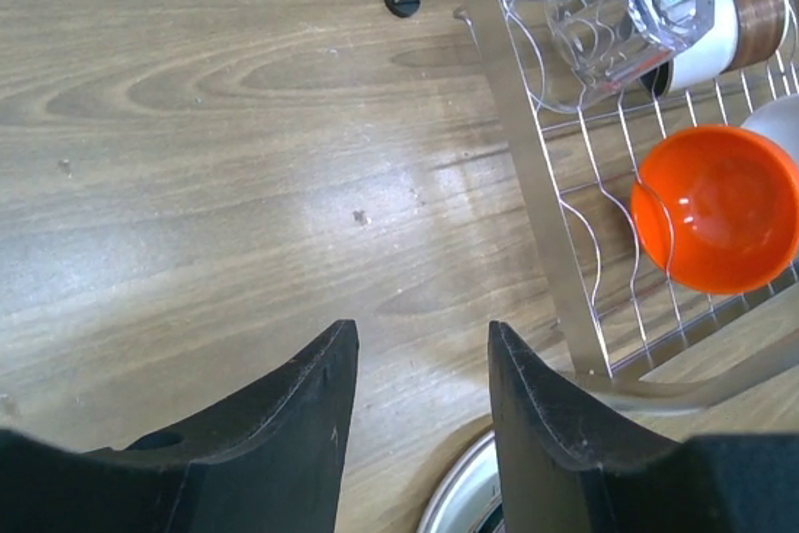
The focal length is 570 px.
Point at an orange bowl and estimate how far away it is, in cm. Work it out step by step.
Location: (731, 192)
Opposite edges: (719, 125), (719, 293)
Span in pixels = 293 − 125 = 168 px
Real span ≈ 10.6 cm
Depth = focal length × real span ÷ span in pixels = 570 × 10.6 ÷ 168 = 36.0 cm
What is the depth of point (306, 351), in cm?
11.9
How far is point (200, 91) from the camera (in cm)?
30.2
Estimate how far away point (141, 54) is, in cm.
29.0
